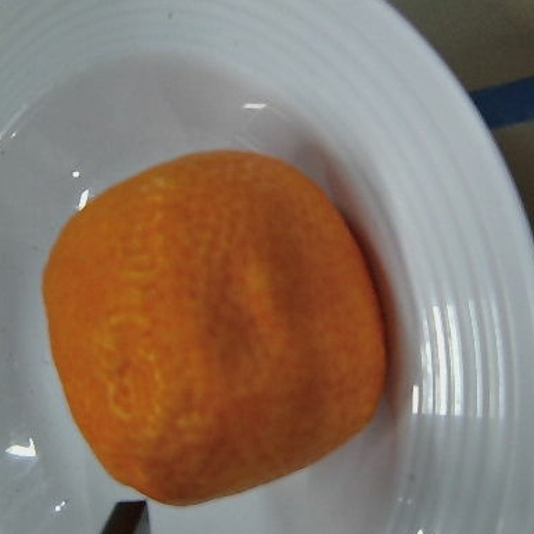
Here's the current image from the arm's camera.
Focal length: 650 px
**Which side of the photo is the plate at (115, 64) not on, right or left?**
Right

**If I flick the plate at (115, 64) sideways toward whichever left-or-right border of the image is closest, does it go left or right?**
Left

